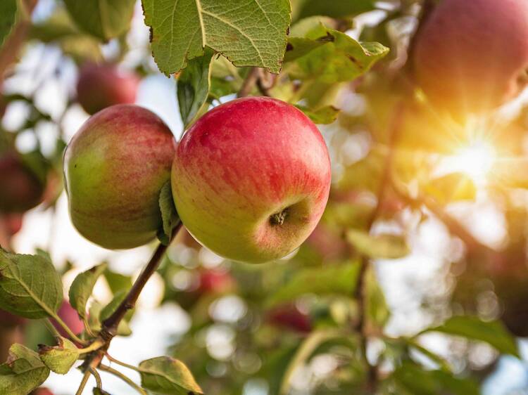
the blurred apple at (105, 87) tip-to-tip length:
6.2cm.
